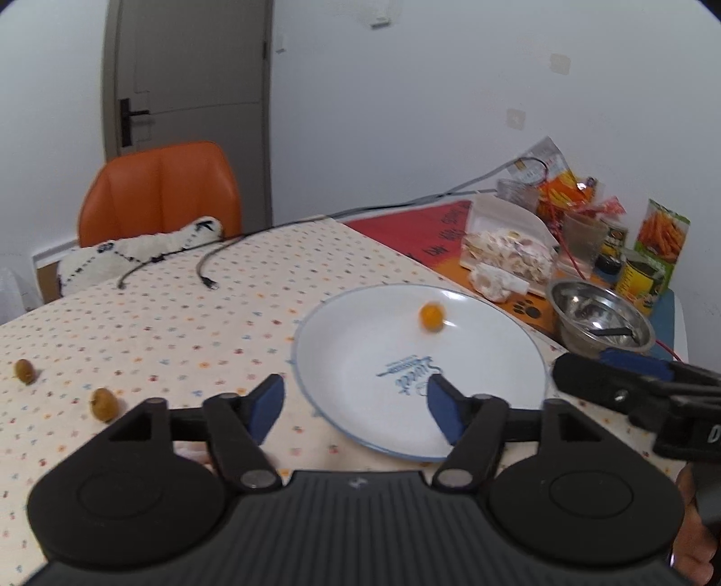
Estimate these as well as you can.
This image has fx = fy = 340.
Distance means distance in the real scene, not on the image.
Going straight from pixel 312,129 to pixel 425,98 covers 63.7 cm.
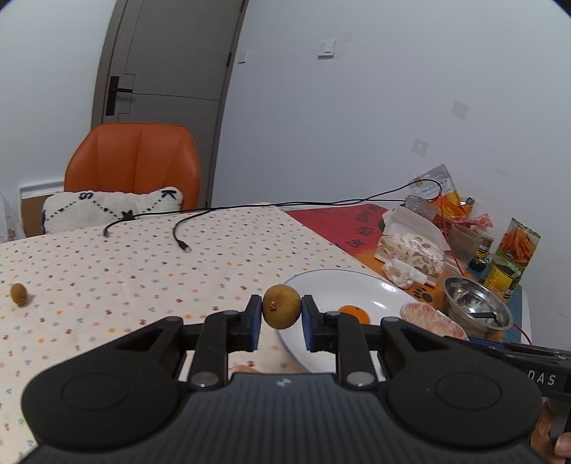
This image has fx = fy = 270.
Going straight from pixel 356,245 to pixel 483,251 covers 42.3 cm.
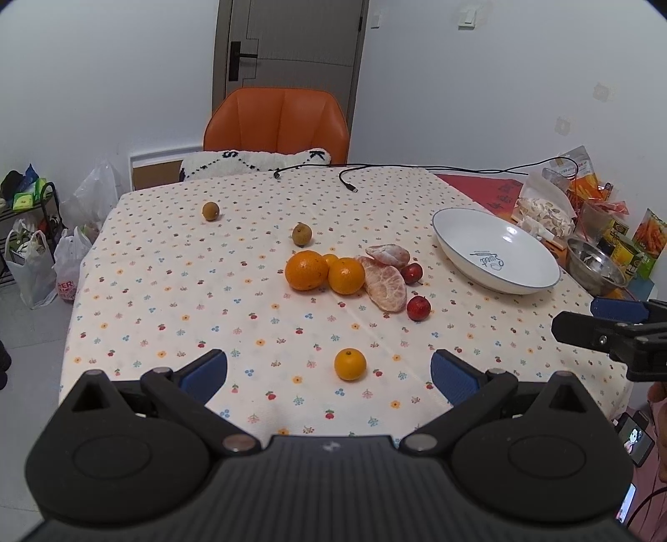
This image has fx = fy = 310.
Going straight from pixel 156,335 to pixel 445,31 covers 155.5 cm.
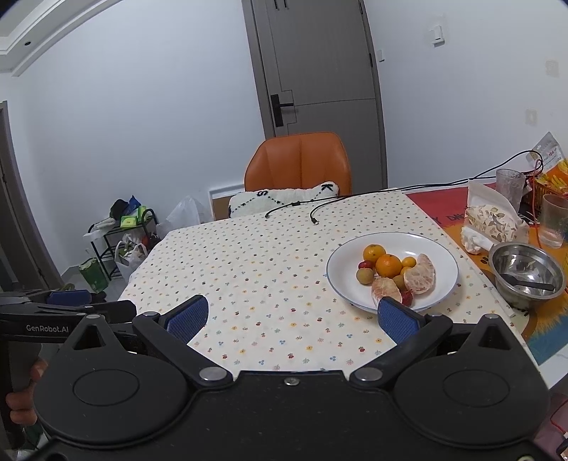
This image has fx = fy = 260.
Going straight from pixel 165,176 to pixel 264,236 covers 162.0 cm.
